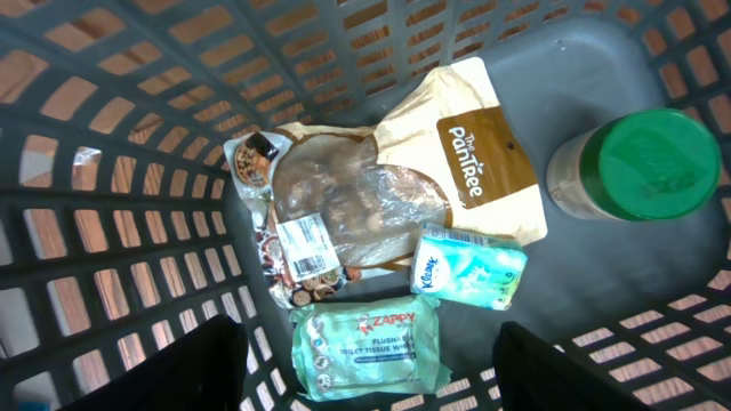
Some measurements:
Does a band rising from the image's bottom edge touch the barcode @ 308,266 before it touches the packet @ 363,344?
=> no
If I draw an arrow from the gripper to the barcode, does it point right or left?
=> left
